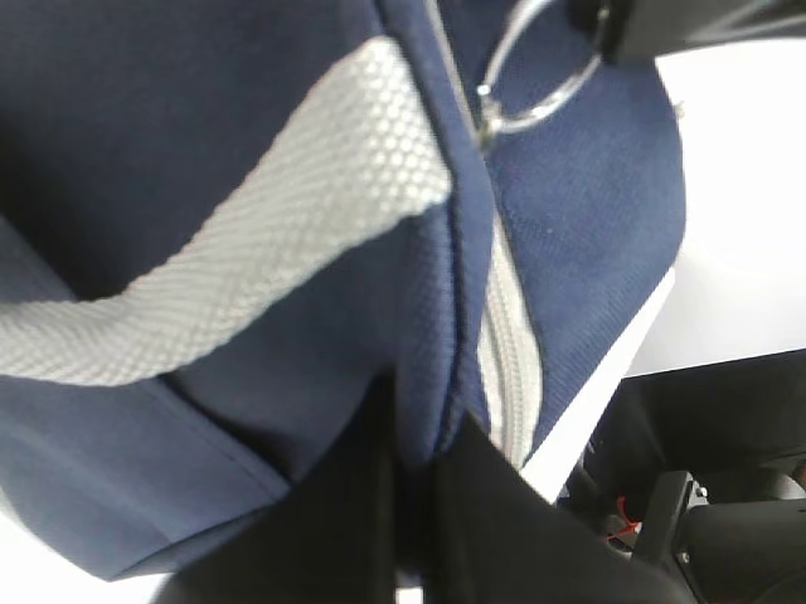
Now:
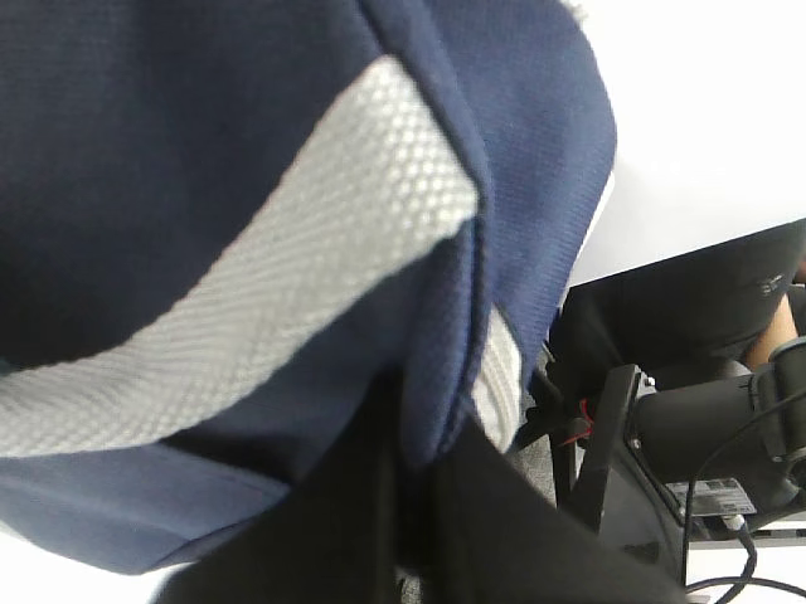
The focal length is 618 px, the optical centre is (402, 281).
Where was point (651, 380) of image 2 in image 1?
[703, 490]
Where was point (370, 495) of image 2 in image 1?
on the gripper
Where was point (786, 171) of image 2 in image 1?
out of view
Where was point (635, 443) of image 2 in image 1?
[683, 557]
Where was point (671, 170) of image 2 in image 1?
[736, 274]
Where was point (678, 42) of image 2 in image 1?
[750, 151]
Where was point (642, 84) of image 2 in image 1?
[711, 188]
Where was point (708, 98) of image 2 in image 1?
[778, 208]
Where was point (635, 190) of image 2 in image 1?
[696, 290]
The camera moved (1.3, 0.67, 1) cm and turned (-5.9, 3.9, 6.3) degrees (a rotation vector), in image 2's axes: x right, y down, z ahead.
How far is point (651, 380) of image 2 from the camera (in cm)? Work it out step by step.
Same point in image 1: (703, 490)
Lens distortion: small
Corrected for the turn = (703, 490) rotated by (5.9, -3.9, -6.3) degrees = (662, 386)
Disparity in x = 662 - 651 = 11 px
Pixels from centre = 662 - 402 = 260 px
Depth = (focal length * move right - pixels from centre * move ahead) / disparity = (618 * 1.3 - 260 * 1) / 11 = (803.4 - 260) / 11 = 543.4 / 11 = 49.4 cm
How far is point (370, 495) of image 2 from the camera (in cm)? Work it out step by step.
Same point in image 1: it moves with the camera, so can't triangulate
Estimated depth ≈ 7.6 cm
